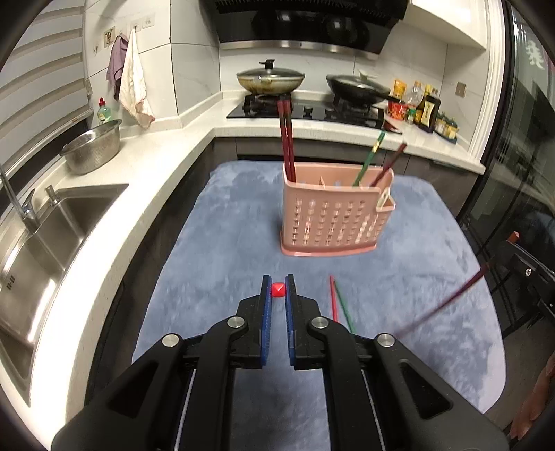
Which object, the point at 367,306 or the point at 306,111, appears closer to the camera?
the point at 367,306

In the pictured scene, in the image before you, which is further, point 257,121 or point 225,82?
point 225,82

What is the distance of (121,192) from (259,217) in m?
0.35

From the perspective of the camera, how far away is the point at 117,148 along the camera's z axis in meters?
0.57

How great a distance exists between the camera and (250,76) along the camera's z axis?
2.462 feet

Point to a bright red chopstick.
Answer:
(278, 289)

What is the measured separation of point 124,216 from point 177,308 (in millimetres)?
217

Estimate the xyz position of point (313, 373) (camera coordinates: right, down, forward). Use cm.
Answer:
(4.8, 20.0, 23.5)

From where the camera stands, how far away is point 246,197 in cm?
49.4

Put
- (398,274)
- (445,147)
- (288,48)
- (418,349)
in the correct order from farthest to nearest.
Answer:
(288,48) > (445,147) > (398,274) > (418,349)

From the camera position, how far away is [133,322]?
0.32m

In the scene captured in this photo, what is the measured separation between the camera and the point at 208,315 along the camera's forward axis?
0.29 meters

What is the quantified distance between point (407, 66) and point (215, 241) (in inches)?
57.66

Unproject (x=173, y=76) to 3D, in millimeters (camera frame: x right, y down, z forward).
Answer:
(-379, -540, 567)

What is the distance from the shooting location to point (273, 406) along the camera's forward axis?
0.20m

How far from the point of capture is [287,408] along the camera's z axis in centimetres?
19.9

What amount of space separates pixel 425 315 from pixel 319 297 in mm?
199

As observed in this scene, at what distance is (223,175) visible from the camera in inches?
21.92

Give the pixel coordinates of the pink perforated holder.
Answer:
(331,222)
